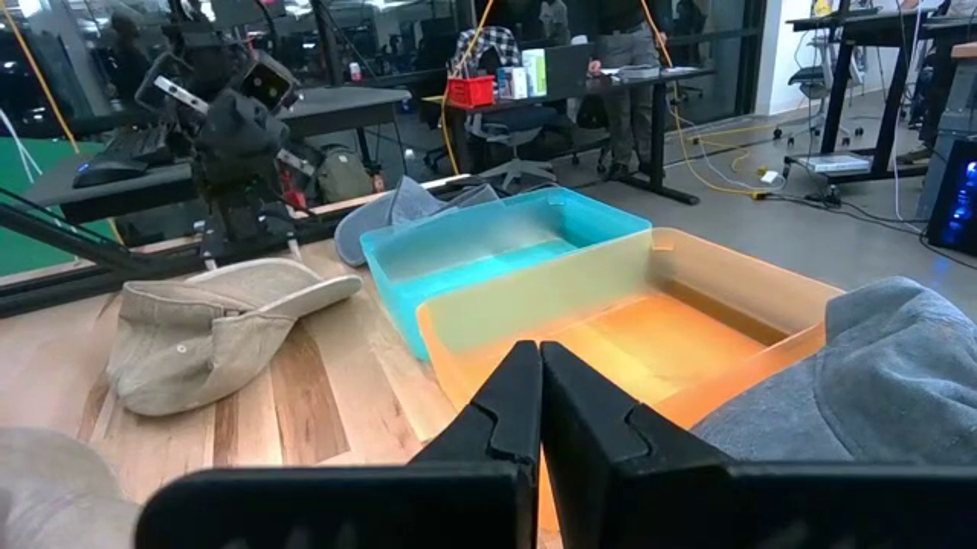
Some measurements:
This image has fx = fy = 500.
the tan cap near [205, 327] is the destination; in depth from the camera, the grey fabric near [873, 401] goes farther
Taking the grey fabric near [873, 401] as reference, the tan cap near [205, 327] appears on the left side in the photo.
From the orange bin near [690, 319], the jaws are off to the left as seen in the photo.
Pushing the orange bin near [690, 319] to the grey fabric near [873, 401] moves it, in depth from the camera, closer
